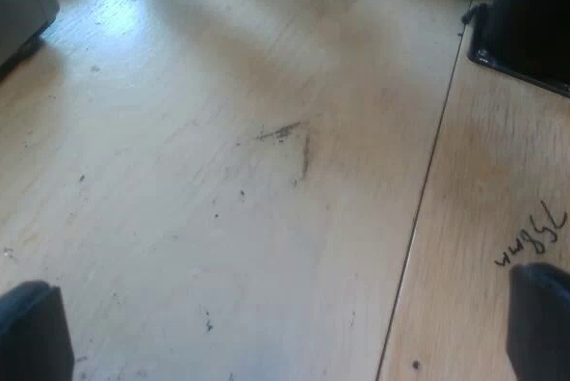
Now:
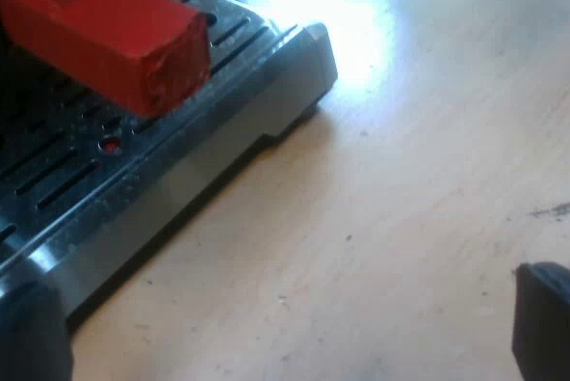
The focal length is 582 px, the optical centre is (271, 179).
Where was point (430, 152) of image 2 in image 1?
[165, 85]
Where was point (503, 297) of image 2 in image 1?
[233, 217]
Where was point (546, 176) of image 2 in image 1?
[270, 102]
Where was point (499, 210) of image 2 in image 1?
[229, 137]
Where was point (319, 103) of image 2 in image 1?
[41, 37]
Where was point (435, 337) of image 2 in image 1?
[171, 263]
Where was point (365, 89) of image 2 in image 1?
[95, 21]
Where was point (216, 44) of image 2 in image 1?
out of view
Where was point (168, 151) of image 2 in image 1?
out of view
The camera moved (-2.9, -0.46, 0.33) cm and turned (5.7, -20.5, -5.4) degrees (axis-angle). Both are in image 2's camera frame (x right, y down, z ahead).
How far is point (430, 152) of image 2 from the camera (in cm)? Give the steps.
Same point in image 1: (165, 85)
Lens distortion: small
Corrected for the turn = (165, 85) rotated by (-5.7, 20.5, 5.4) degrees = (382, 144)
Disparity in x = 382 - 430 = -48 px
Pixels from centre = 382 - 271 = 111 px
Depth = (focal length * move right - pixels from centre * move ahead) / disparity = (582 * (-2.9) - 111 * 0.33) / (-48) = (-1687.8 - 36.63) / (-48) = -1724.43 / (-48) = 35.9 cm
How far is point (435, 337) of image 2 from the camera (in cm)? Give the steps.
Same point in image 1: (171, 263)
Lens distortion: small
Corrected for the turn = (171, 263) rotated by (-5.7, 20.5, 5.4) degrees = (371, 324)
Disparity in x = 371 - 435 = -64 px
Pixels from centre = 371 - 271 = 100 px
Depth = (focal length * move right - pixels from centre * move ahead) / disparity = (582 * (-2.9) - 100 * 0.33) / (-64) = (-1687.8 - 33) / (-64) = -1720.8 / (-64) = 26.9 cm
